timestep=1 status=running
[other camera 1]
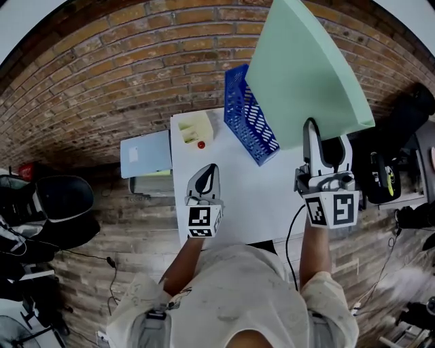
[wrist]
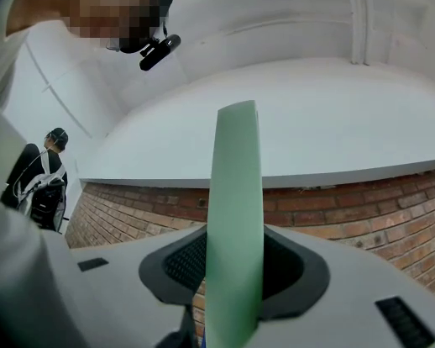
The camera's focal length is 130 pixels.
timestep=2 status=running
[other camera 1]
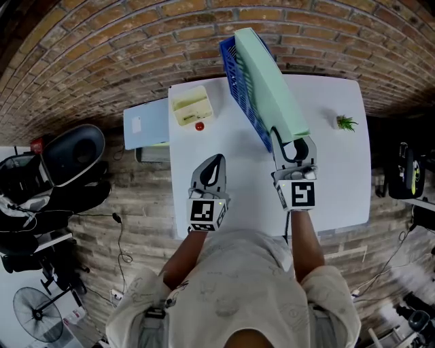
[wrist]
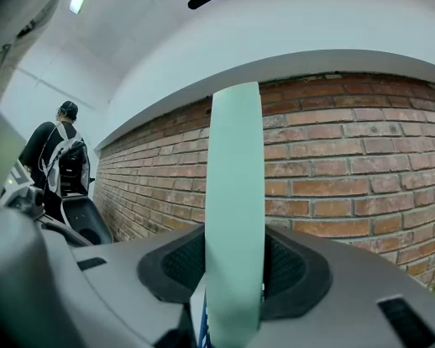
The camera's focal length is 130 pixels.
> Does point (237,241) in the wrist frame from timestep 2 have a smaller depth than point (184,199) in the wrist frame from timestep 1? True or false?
true
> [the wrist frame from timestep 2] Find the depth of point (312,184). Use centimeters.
about 29.8cm
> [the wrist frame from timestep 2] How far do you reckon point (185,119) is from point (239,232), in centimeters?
about 67.7cm
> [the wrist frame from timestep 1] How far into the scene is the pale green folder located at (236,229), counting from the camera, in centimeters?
about 8.8cm
